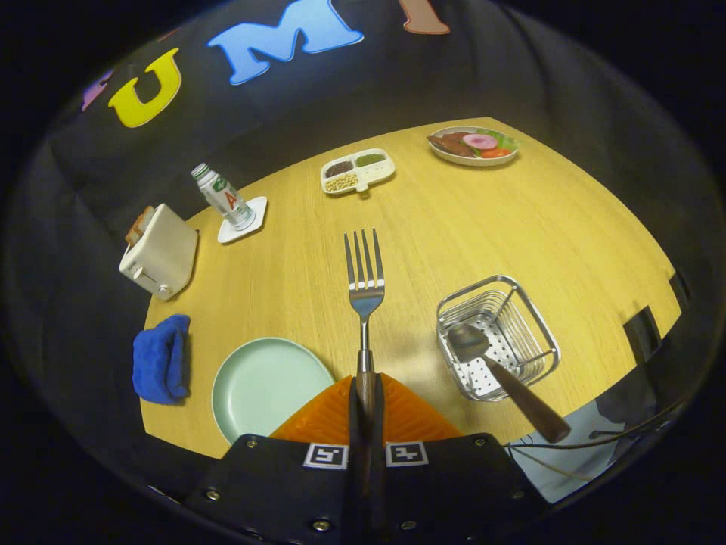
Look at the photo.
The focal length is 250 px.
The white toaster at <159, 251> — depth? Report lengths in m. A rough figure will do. The white toaster at <159, 251> sits about 0.39 meters away.
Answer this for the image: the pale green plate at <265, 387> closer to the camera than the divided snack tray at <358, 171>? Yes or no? yes
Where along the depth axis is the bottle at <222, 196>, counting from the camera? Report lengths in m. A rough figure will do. I'd estimate 0.45 meters.
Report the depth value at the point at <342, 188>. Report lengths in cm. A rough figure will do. Depth: 48 centimeters.
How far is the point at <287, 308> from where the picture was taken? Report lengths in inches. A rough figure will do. 14 inches from the camera.
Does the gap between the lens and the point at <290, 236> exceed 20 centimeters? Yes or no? yes
